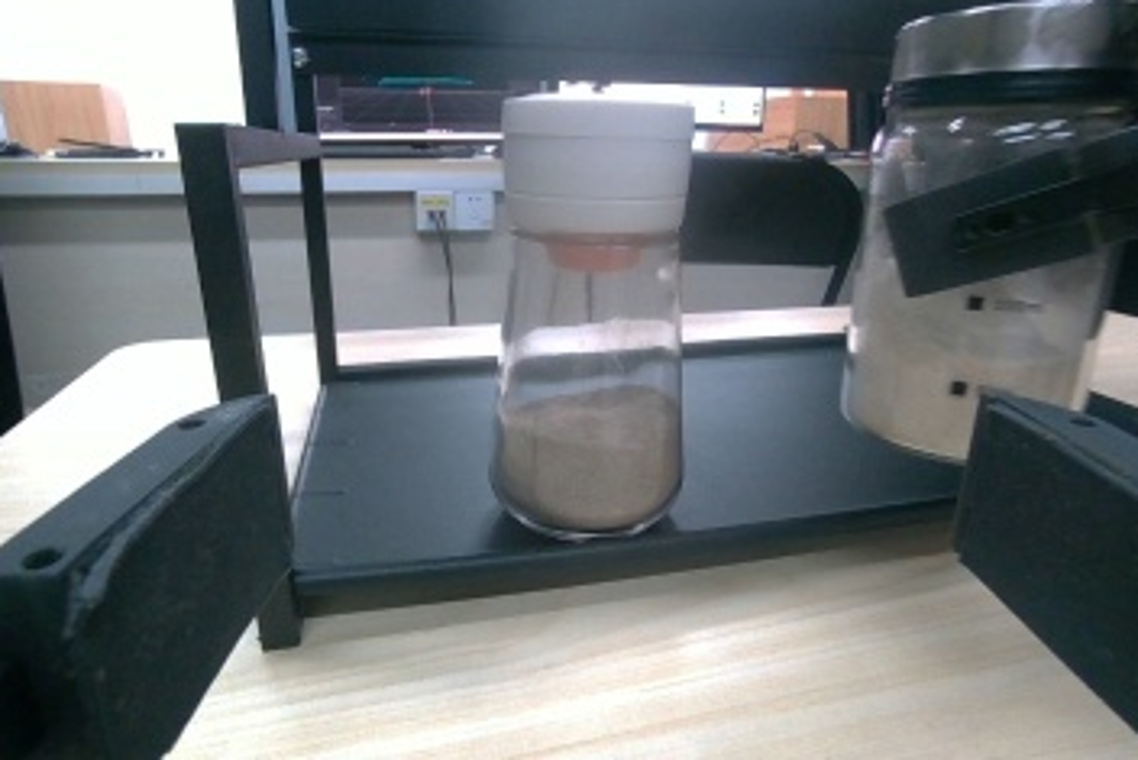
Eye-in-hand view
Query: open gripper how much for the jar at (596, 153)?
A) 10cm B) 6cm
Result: B)
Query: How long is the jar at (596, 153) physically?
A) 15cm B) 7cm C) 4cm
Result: A)
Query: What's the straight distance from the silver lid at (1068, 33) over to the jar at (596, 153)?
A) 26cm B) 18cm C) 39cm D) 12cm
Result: D)
